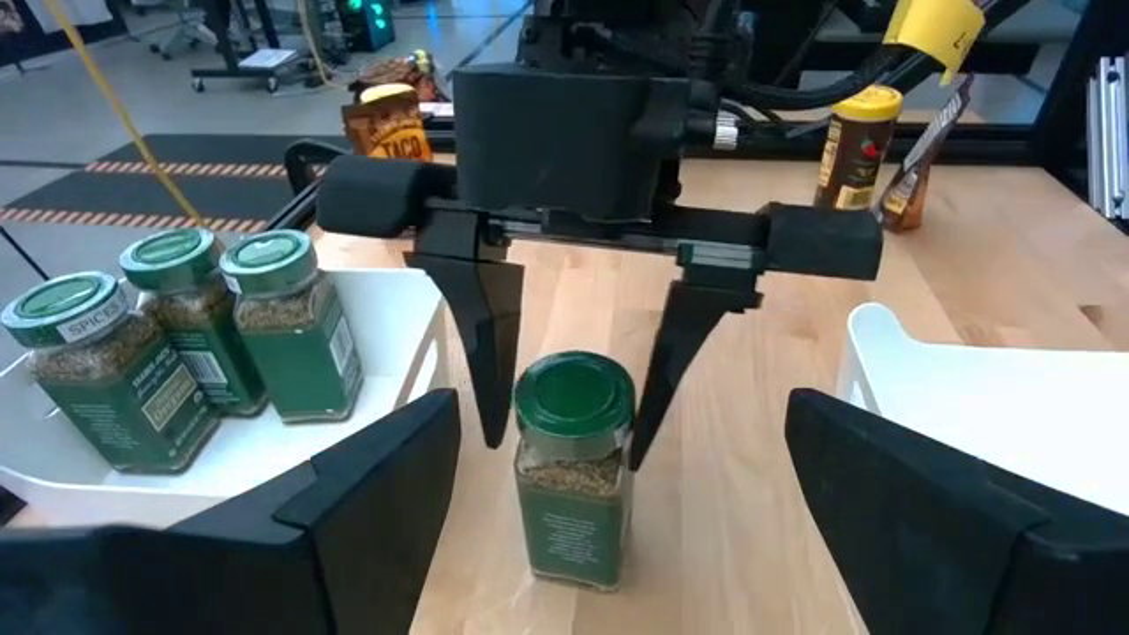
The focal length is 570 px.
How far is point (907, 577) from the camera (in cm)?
7.4
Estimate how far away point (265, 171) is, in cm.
289.1
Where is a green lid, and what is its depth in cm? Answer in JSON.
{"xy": [73, 307], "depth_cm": 25.7}
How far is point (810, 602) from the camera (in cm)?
25.0
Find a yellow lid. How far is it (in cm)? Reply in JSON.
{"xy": [875, 104], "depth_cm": 43.9}
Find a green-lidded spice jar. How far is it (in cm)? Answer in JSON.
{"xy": [574, 390], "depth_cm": 20.9}
